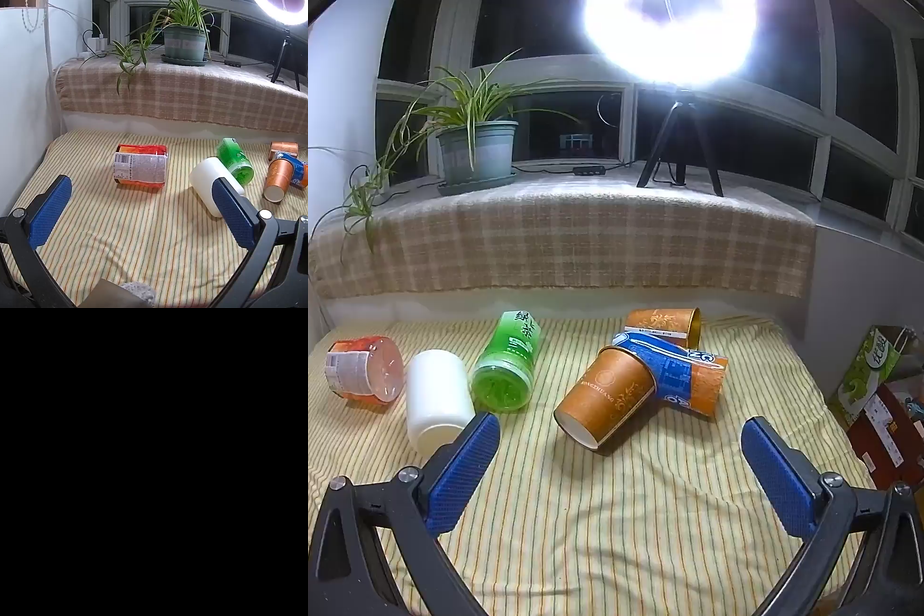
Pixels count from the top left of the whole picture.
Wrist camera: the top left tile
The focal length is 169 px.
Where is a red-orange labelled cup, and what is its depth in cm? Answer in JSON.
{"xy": [141, 166], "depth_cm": 29.1}
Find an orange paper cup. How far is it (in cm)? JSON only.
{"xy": [278, 178], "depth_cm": 25.1}
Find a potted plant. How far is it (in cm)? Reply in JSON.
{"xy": [185, 42], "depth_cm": 42.4}
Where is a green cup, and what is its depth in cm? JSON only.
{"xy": [235, 160], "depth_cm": 30.0}
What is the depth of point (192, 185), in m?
0.304
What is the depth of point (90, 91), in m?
0.443
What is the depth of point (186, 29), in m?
0.398
